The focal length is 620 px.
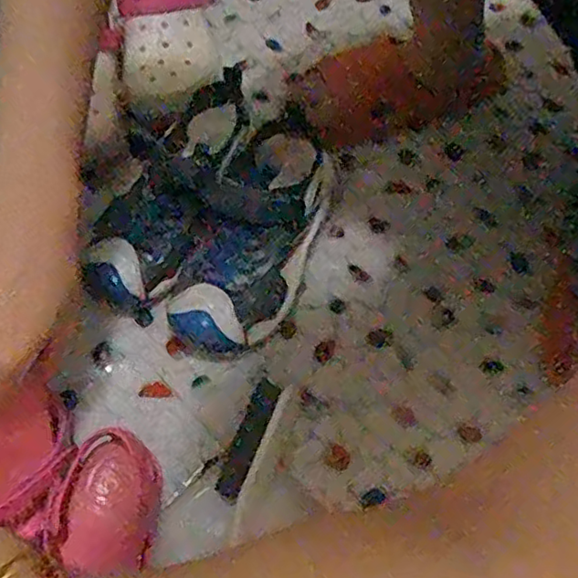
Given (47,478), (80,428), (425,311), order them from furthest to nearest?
(425,311) > (80,428) > (47,478)

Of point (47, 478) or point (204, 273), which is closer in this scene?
point (47, 478)

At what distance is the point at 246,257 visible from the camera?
514mm

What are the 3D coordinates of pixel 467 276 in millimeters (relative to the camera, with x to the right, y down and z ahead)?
(157, -11, 550)

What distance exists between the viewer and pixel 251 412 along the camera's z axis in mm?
501

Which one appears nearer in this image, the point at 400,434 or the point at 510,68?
the point at 400,434

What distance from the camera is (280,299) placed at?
20.49 inches

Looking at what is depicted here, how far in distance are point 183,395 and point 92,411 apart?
0.072m

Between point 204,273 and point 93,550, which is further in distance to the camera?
point 204,273

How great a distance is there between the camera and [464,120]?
580mm

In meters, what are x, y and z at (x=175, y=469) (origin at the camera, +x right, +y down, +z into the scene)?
(-0.088, 0.140, 0.478)

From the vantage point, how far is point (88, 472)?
44.8 centimetres

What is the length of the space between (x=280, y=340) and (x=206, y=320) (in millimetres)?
68

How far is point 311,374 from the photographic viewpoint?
1.706 ft

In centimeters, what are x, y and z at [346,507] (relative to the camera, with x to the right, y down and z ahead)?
(4.4, 16.6, 47.3)

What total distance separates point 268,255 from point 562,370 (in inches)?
9.79

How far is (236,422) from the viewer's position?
499 millimetres

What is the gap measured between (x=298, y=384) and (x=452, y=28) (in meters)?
0.352

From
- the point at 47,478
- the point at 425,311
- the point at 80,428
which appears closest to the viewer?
the point at 47,478

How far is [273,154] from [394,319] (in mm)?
180

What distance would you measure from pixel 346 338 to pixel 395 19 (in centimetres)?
37.1

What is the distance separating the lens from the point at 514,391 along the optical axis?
49.2cm

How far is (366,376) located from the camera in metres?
0.521
